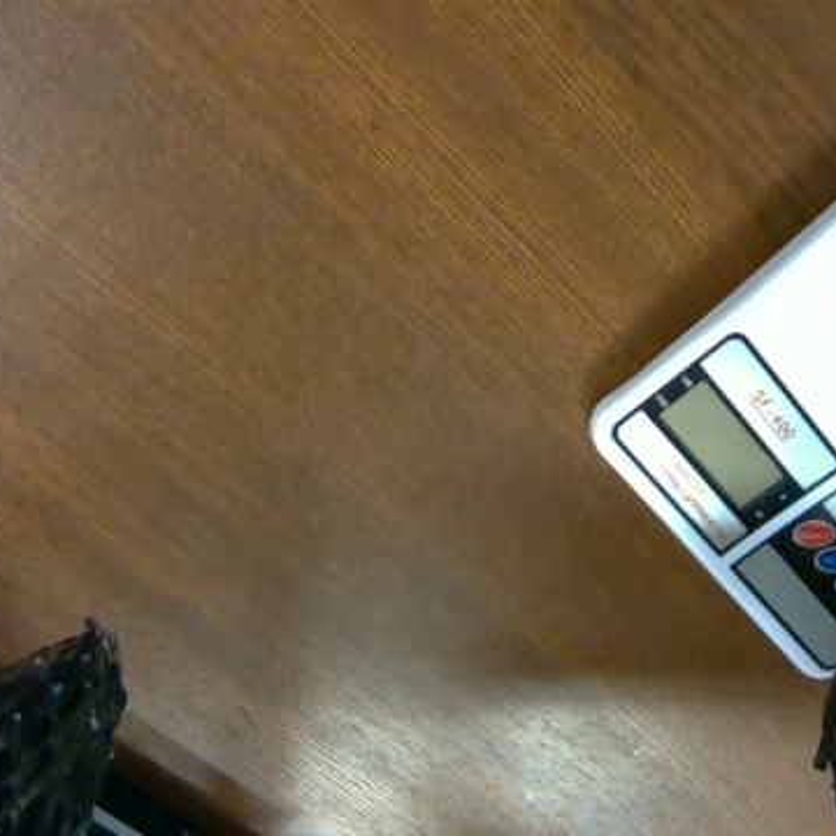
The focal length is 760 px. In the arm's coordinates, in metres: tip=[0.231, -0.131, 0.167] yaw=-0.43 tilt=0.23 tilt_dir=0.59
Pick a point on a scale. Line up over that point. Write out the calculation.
Scale: pixel (797, 437)
Where the gripper would land: (423, 383)
Gap right in the image ≈ 0.129 m
Gap up in the image ≈ -0.016 m
Image right, in the arm's axes = (cos(yaw), sin(yaw)) = (cos(-0.43), sin(-0.43)) = (0.909, -0.417)
Image up, in the arm's axes = (-sin(yaw), cos(yaw)) = (0.417, 0.909)
Move = gap right · image right + gap up · image up = 0.129 · (0.909, -0.417) + (-0.016) · (0.417, 0.909) = (0.111, -0.068) m
Goal = tip + move = (0.231, -0.131) + (0.111, -0.068) = (0.342, -0.199) m
Distance to move = √(0.111² + (-0.068)²) = 0.130 m
Lined up before moving (within 0.02 m)? 0.130 ≥ 0.02, so no
